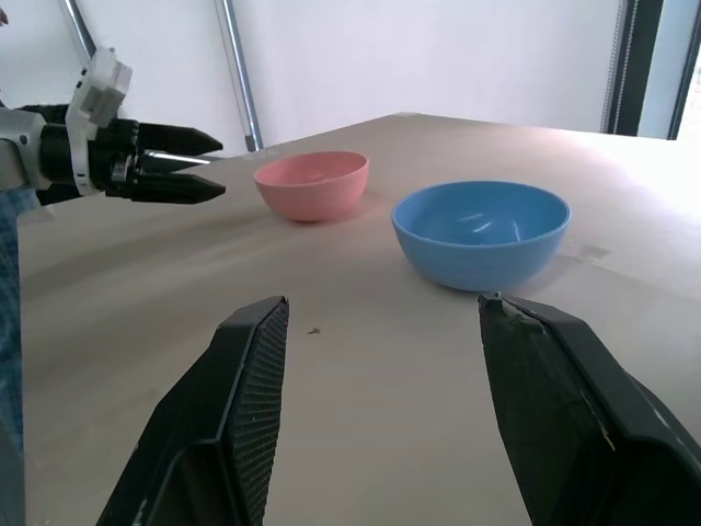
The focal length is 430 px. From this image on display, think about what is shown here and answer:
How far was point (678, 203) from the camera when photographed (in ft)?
1.352

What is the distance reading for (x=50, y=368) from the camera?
0.302 metres

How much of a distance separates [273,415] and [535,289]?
27.8 cm

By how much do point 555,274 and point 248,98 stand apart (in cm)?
108.6

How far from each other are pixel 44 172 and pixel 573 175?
1.783 feet

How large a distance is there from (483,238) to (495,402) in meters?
0.292

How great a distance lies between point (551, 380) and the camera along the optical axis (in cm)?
6.6

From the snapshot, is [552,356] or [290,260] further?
[290,260]

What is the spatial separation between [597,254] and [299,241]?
26.5 cm

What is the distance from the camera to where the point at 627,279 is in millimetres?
313

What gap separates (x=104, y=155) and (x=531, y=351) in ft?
1.260

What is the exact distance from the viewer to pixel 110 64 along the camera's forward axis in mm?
340

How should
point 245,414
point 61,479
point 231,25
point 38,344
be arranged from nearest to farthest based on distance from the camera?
point 245,414 < point 61,479 < point 38,344 < point 231,25

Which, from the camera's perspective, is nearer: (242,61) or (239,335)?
(239,335)

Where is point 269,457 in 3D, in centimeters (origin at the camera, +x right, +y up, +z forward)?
(-1.4, -3.5, 7.7)

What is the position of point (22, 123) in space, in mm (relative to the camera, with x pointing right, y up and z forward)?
(-259, 112, 342)

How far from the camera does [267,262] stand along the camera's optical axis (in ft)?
1.324

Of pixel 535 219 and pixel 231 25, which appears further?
pixel 231 25

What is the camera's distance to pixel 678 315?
27.3 centimetres

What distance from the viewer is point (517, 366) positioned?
0.079m

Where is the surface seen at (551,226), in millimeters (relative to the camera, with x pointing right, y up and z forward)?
(158, 28, 332)

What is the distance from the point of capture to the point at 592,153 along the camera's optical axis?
1.912 feet

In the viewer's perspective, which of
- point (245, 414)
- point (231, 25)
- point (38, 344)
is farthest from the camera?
point (231, 25)
